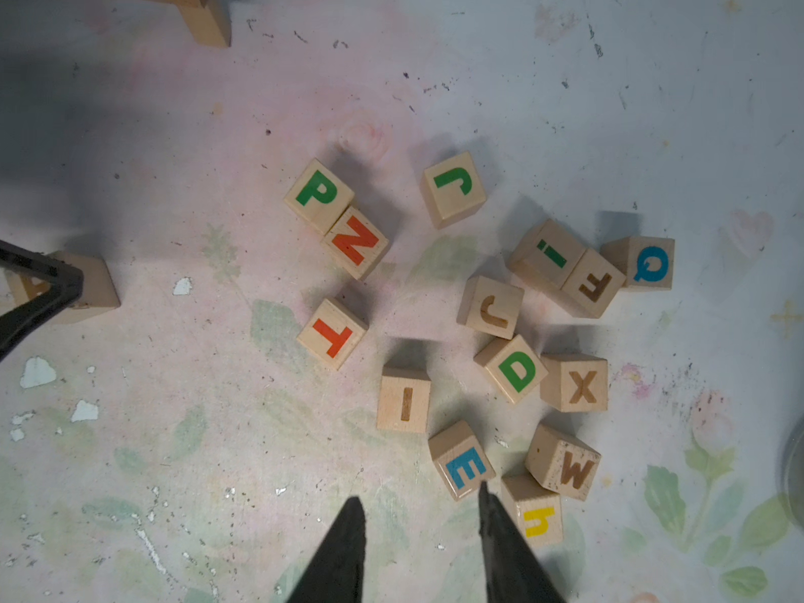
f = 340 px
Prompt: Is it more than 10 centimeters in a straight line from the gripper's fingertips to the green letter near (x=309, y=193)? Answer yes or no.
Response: Yes.

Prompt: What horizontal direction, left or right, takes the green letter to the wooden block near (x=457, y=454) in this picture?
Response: Right.

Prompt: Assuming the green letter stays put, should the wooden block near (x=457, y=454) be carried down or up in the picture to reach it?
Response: Up.

